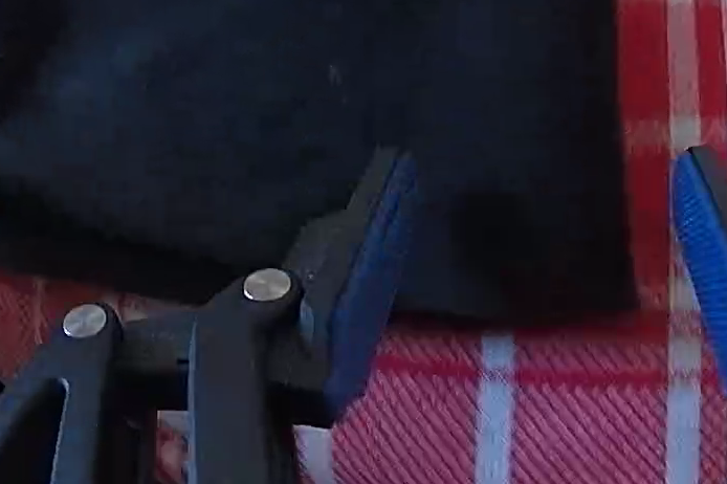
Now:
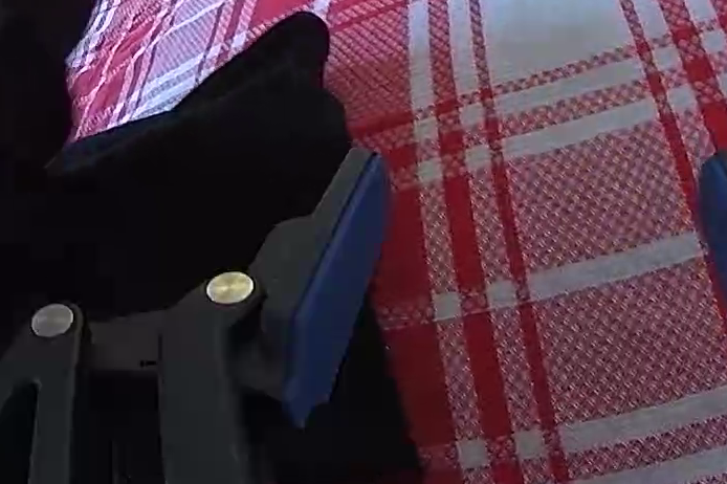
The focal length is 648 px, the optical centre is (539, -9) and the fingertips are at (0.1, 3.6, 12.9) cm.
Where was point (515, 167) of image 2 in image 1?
out of view
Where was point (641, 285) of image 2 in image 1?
out of view
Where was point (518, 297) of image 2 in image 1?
out of view
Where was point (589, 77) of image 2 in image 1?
out of view
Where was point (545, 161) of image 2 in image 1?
out of view
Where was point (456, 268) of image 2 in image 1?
[700, 95]
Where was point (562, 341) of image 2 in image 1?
out of view
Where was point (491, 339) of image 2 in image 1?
out of view
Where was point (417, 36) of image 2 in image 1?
out of view
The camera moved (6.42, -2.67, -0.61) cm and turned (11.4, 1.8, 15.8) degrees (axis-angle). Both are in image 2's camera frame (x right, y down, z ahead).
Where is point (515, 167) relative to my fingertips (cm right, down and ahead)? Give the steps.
Match in image 1: out of view, so can't triangulate
Depth ~ 16.6 cm
Right of the camera = (x - centre x) * depth / focal length = (515 - 539) * 16.6 / 648 = -0.6 cm
Down from the camera = (y - centre y) * depth / focal length = (167 - (-9)) * 16.6 / 648 = 4.5 cm
Offset = (right, down, depth) - fingertips = (-0.6, 4.5, 16.6) - (0.1, 3.6, 12.9) = (-0.7, 0.9, 3.7) cm
Between the fingers? no
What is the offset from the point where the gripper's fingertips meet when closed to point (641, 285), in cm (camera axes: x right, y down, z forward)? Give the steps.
Match in image 1: out of view, so can't triangulate
Depth ~ 13.8 cm
Right of the camera ~ 2.4 cm
Down from the camera ~ 6.8 cm
Offset = (right, down, depth) - fingertips = (2.4, 6.8, 13.8) - (0.1, 3.6, 12.9) = (2.3, 3.2, 0.9) cm
Between the fingers? no
